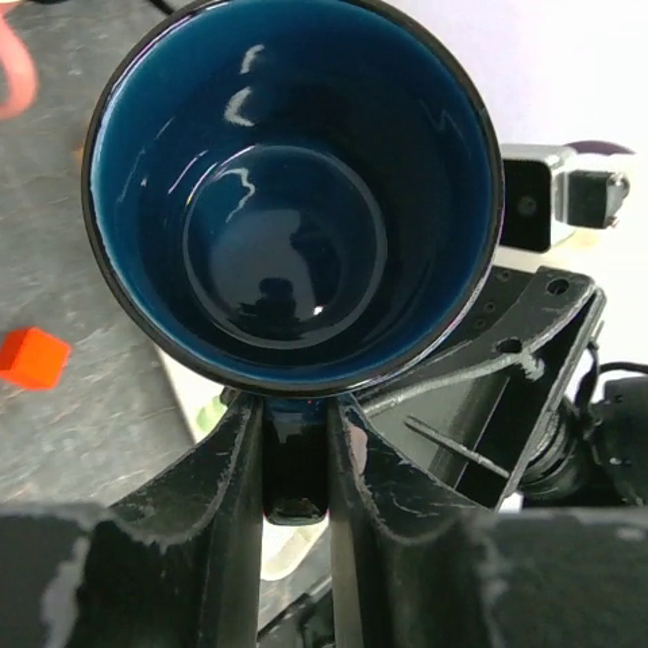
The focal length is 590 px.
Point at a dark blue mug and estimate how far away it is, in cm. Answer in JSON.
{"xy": [292, 161], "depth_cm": 15.5}
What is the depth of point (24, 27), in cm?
34.3
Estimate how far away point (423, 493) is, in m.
0.081
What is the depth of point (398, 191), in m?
0.150
